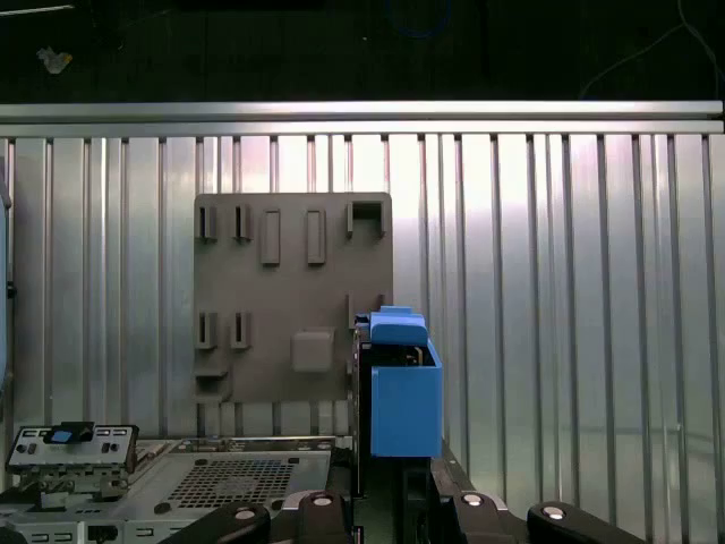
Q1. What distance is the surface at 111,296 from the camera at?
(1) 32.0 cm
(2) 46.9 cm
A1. 2

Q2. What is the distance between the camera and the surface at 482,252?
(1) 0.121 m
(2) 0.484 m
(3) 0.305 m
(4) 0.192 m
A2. 2

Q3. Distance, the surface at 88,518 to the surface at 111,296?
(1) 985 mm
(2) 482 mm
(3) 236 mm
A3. 3

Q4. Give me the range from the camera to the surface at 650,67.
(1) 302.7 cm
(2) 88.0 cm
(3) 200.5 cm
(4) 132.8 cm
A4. 4

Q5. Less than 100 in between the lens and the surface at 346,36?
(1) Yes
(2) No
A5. 1

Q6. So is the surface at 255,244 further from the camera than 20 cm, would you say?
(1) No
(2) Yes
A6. 2

